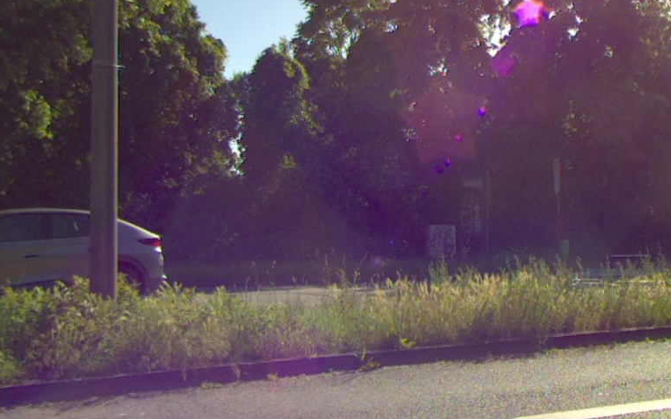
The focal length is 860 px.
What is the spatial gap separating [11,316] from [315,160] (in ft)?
71.5

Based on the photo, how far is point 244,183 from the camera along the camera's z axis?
31414 mm

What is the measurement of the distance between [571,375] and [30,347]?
467cm

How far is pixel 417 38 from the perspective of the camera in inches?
1273

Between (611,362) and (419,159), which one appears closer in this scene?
(611,362)

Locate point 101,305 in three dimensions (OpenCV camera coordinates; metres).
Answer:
(-2.04, 0.81, 7.77)

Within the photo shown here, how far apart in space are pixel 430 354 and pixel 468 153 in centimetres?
2479

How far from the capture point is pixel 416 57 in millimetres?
31228

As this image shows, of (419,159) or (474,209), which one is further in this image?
(419,159)

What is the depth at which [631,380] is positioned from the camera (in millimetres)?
7511

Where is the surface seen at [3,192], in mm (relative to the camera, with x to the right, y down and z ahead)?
(-10172, -489, 27482)

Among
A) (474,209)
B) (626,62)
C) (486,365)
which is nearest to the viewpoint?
(486,365)

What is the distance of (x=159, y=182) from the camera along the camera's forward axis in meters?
30.7

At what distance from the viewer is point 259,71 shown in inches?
1271

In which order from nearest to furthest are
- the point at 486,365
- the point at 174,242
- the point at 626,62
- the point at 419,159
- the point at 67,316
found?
the point at 67,316 < the point at 486,365 < the point at 174,242 < the point at 419,159 < the point at 626,62

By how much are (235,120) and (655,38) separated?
19.5 metres

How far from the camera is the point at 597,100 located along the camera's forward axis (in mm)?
34818

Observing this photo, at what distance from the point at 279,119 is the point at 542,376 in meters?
22.8

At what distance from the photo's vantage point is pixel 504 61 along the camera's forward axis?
38.2 meters

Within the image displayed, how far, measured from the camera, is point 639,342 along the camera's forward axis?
379 inches

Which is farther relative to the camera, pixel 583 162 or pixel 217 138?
pixel 583 162

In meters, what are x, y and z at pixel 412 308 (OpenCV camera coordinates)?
(0.86, 1.05, 9.40)

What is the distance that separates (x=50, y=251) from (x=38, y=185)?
1884 cm
